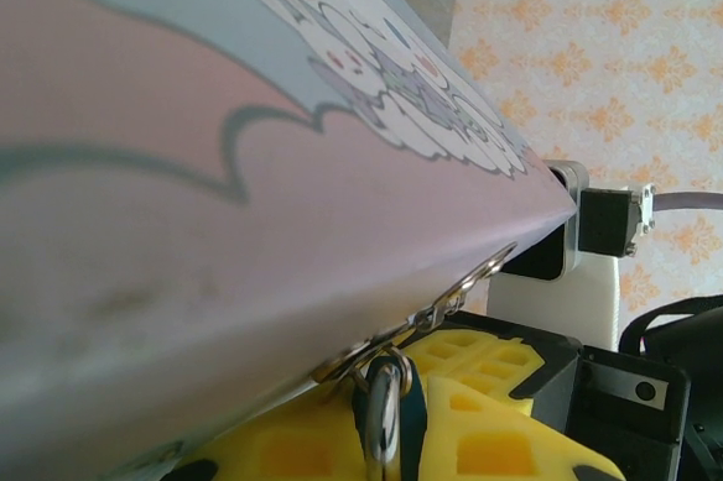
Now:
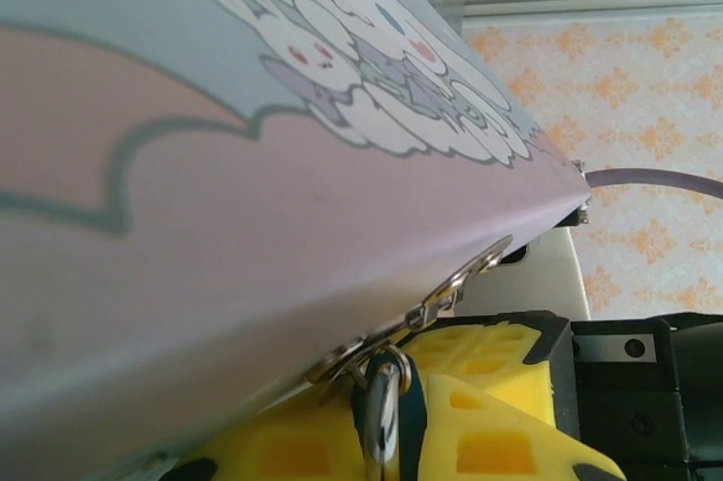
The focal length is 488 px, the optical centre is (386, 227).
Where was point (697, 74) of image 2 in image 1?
out of view
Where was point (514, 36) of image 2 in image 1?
out of view
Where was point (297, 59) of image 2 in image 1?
moved
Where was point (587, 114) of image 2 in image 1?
[594, 41]
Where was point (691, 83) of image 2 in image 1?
[709, 8]
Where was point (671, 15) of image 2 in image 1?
out of view
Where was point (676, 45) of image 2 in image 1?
out of view
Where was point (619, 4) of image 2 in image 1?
out of view
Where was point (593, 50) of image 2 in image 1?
out of view
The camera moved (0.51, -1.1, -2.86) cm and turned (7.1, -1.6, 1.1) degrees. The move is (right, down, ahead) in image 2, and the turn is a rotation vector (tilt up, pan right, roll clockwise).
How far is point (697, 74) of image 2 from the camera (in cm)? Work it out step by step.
Match in image 1: out of view, so can't triangulate
Depth by eye: about 65.3 cm
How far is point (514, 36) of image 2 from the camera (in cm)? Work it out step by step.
Match in image 1: out of view, so can't triangulate
Depth by eye: about 74.2 cm
